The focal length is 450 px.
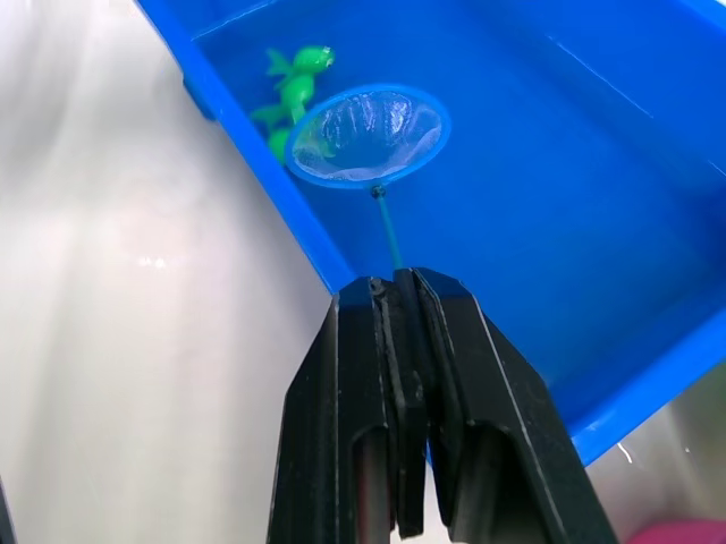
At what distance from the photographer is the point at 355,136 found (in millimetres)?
196

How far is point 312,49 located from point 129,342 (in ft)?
0.61

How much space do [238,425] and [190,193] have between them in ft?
0.44

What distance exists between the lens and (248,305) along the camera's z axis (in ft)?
0.73

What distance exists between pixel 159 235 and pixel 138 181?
42 mm

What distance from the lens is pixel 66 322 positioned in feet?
0.76

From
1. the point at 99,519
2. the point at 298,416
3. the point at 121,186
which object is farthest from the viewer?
the point at 121,186

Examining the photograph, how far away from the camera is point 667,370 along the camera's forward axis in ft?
0.41

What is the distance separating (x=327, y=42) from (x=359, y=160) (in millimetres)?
108

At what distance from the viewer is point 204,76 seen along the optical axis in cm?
19.7

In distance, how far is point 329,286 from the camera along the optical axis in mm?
149

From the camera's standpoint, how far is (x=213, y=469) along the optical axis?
0.19 m

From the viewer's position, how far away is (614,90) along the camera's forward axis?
223 millimetres

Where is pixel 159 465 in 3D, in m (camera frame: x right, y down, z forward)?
(-0.090, 0.087, 0.196)

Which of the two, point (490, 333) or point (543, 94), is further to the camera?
point (543, 94)

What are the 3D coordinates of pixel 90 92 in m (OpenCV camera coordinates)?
(-0.186, -0.120, 0.301)

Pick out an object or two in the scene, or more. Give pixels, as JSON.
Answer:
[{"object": "small net", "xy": [369, 136]}]

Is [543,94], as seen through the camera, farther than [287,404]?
Yes
